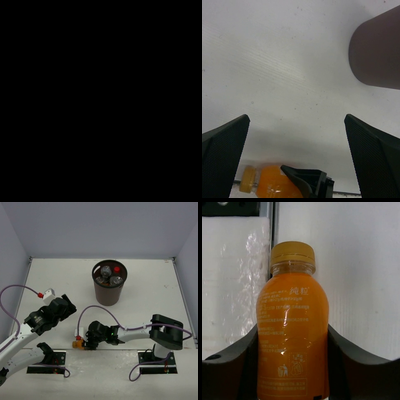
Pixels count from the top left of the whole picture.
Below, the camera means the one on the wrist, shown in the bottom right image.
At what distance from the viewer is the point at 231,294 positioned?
165mm

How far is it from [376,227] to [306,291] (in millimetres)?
119

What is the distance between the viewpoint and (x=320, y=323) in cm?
10.7

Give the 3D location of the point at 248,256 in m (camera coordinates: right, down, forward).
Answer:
(-0.055, -0.046, 0.166)

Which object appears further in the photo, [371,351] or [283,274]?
[371,351]

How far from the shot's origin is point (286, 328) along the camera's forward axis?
0.098 metres

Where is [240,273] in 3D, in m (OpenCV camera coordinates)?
(-0.063, -0.029, 0.166)

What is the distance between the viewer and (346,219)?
0.558 feet

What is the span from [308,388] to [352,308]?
0.323ft

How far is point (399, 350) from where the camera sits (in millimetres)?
165

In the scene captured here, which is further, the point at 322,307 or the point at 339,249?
the point at 339,249

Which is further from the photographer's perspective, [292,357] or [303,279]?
[303,279]

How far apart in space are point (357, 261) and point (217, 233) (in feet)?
0.487

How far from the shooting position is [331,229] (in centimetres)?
17.0

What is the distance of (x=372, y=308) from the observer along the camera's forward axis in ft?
0.546

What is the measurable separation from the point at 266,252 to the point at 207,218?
7.3 cm

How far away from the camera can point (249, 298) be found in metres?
0.165
